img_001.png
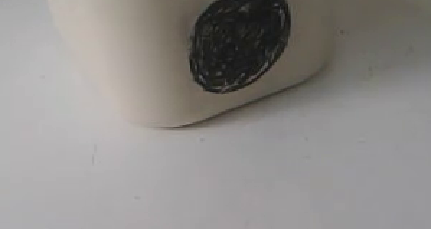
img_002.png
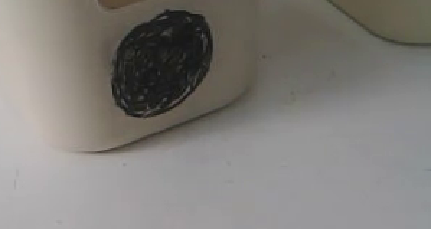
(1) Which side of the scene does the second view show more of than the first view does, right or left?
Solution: right
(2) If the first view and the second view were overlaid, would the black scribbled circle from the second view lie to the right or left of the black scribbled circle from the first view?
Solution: left
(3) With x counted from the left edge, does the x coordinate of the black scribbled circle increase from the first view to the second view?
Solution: no
